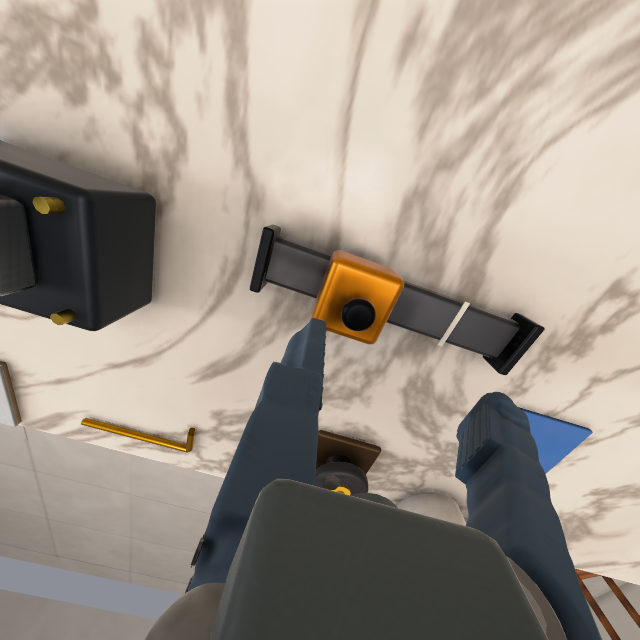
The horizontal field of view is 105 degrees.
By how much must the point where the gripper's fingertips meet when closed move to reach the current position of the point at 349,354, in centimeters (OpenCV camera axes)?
(2.8, 1.7, 7.8)

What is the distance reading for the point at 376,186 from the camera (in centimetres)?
17.0

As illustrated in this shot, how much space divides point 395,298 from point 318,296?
49 mm

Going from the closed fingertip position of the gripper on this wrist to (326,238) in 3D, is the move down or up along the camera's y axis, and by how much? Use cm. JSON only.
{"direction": "up", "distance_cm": 7.7}

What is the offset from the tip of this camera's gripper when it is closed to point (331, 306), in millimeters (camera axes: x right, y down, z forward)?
(8, -24, 6)

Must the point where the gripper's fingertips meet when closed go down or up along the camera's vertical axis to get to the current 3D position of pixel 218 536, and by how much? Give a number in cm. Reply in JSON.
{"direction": "down", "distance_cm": 2.7}

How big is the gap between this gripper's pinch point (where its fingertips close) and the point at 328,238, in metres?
0.085

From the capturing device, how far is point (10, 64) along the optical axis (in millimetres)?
152

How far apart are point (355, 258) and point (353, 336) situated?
0.168 ft

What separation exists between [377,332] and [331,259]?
5.6cm

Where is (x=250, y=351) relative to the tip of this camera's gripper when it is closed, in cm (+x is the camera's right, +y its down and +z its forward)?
(-6.5, 1.5, 8.2)

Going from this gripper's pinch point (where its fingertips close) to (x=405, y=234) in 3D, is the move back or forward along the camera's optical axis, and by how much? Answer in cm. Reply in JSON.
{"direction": "forward", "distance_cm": 3.2}

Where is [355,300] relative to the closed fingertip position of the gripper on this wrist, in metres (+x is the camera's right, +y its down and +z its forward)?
(0.020, -0.026, -0.013)

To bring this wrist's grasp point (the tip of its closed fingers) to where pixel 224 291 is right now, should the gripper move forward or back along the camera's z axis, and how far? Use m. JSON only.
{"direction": "forward", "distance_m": 0.058}

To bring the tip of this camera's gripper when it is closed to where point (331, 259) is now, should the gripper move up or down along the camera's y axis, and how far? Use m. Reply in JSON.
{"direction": "up", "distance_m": 0.054}

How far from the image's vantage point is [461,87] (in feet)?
0.479

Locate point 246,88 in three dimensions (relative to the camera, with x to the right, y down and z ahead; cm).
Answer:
(-4.5, -14.3, 15.1)

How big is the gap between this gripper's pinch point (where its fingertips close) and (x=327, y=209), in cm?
9.9

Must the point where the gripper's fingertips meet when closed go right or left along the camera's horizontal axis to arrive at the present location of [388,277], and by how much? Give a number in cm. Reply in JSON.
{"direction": "right", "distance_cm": 4.2}

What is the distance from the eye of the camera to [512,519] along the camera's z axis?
0.072 m
